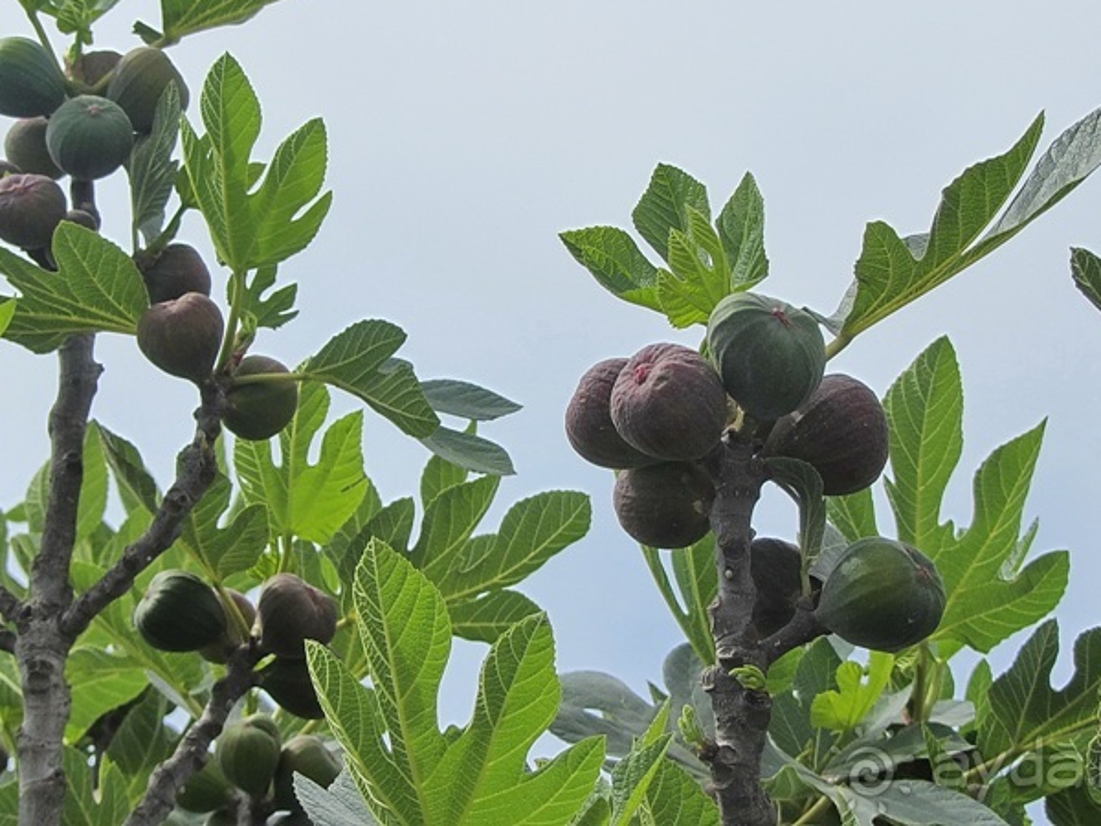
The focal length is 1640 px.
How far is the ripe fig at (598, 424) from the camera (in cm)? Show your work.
Opposite edges: (595, 363), (621, 471)
Physical size ≈ 12.5 cm
Size in the image = √((621 - 595)² + (471 - 363)²) = 111 px
Depth = focal length × physical size / size in the image = 1640 × 12.5 / 111 = 184.7 cm
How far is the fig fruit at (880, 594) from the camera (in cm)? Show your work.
Opposite edges: (817, 602), (946, 601)
Physical size ≈ 14.2 cm
Size in the image = √((946 - 817)² + (602 - 601)²) = 129 px
Depth = focal length × physical size / size in the image = 1640 × 14.2 / 129 = 180.5 cm
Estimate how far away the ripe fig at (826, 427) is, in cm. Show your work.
Opposite edges: (783, 418), (877, 480)
Physical size ≈ 12.5 cm
Size in the image = √((877 - 783)² + (480 - 418)²) = 113 px
Depth = focal length × physical size / size in the image = 1640 × 12.5 / 113 = 181.4 cm
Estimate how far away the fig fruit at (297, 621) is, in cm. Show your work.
Opposite edges: (292, 574), (292, 658)
Physical size ≈ 12.8 cm
Size in the image = 658 - 574 = 84 px
Depth = focal length × physical size / size in the image = 1640 × 12.8 / 84 = 249.9 cm
